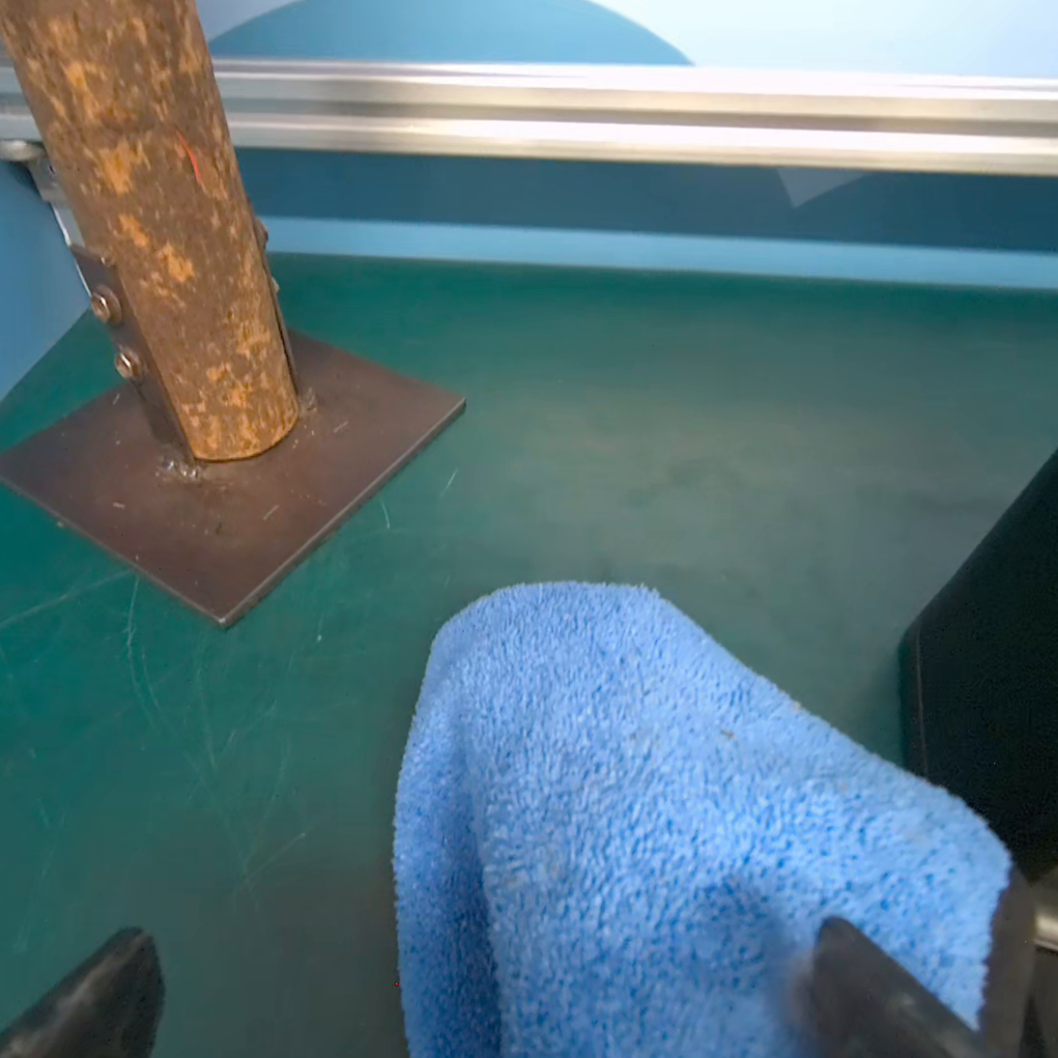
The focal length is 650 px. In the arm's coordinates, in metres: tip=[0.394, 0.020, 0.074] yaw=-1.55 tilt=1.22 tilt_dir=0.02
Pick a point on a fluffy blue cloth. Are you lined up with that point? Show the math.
Fluffy blue cloth: at (649, 790)
Where the gripper would land, going straight down: (488, 995)
Gap right in the image ≈ 0.025 m
Gap up in the image ≈ 0.012 m
Image right, in the arm's axes = (cos(yaw), sin(yaw)) = (cos(-1.55), sin(-1.55)) = (0.021, -1.000)
Image up, in the arm's axes = (-sin(yaw), cos(yaw)) = (1.000, 0.021)
Move = gap right × image right + gap up × image up = 0.025 × (0.021, -1.000) + 0.012 × (1.000, 0.021) = (0.013, -0.025) m
New position = tip + move = (0.394, 0.020) + (0.013, -0.025) = (0.407, -0.005) m
Length of the move = √(0.013² + (-0.025)²) = 0.028 m
Lined up (within 0.02 m)? 0.028 ≥ 0.02, so no
